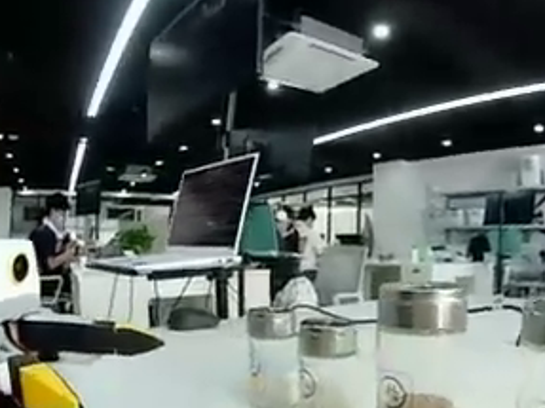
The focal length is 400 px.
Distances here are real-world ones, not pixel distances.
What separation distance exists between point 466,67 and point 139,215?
17.663 feet

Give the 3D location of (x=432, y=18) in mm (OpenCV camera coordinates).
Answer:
(1234, -1663, 3017)

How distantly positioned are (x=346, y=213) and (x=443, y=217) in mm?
1466

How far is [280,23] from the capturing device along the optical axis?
303.0 centimetres

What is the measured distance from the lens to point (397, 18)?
123.07 inches

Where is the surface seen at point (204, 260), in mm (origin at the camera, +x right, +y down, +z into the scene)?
(-146, 113, 831)

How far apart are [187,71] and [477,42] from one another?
10.582ft

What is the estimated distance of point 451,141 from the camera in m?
5.53

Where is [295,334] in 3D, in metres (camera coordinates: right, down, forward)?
(0.017, 0.112, 0.335)

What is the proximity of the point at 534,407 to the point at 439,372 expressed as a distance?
6.1 cm

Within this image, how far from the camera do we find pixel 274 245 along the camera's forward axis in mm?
2031

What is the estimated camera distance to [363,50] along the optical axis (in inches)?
132.26

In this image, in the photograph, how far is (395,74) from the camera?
4111 mm

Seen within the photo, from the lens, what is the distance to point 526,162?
179.17 inches

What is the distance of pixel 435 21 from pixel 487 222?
81.48 inches

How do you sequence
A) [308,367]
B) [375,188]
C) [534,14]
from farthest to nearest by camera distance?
[375,188] → [534,14] → [308,367]

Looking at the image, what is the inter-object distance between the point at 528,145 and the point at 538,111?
0.69 metres

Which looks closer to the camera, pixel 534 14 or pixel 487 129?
pixel 534 14

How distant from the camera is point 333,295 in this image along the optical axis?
2791 millimetres

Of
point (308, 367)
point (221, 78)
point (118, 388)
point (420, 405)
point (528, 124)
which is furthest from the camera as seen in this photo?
point (528, 124)

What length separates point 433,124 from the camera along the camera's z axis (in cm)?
529.5

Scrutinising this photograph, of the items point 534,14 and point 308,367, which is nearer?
point 308,367

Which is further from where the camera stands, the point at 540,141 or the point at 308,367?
the point at 540,141
